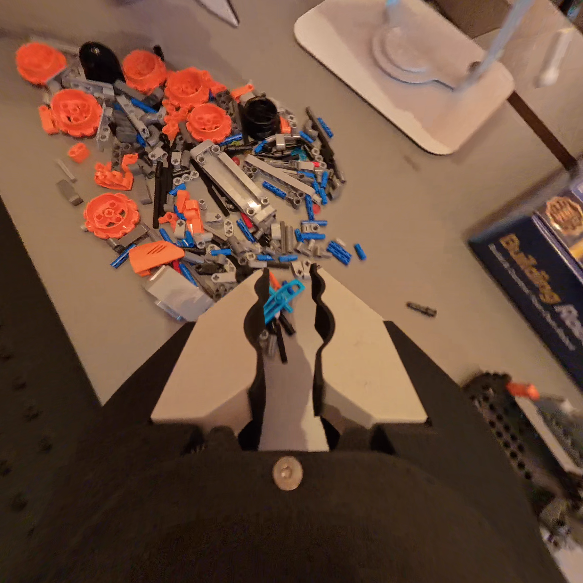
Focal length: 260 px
When you look at this photo, can you tell me which of the two, pixel <40, 443> or pixel <115, 244>, is positioned farther away from the camera that took it? Use a full sentence.
Answer:
Checking pixel <40, 443> against pixel <115, 244>, the farther from the camera turns out to be pixel <115, 244>.
How far does pixel <22, 411> lie from the point of view of this shot? Roughly is fine. Use a full sentence.
Answer:
The camera is separated from pixel <22, 411> by 0.16 m.
How far does the camera sit from pixel <341, 344>? Roughly is fine. Use a full sentence.
Answer:
The camera is separated from pixel <341, 344> by 0.08 m.
So how far away from us is pixel <106, 135> in this picture? Roughly is fine. Use a full sentence.
Answer:
The estimated depth of pixel <106, 135> from the camera is 0.23 m.
Depth of pixel <397, 427> from the viewer? Roughly is fine. Use a full sentence.
Answer:
The depth at pixel <397, 427> is 0.06 m.
Length of the straight line joining pixel <474, 370> and pixel <341, 344>? Roughly is fine. Use a full sentence.
Answer:
The Euclidean distance from pixel <474, 370> to pixel <341, 344> measures 0.21 m.
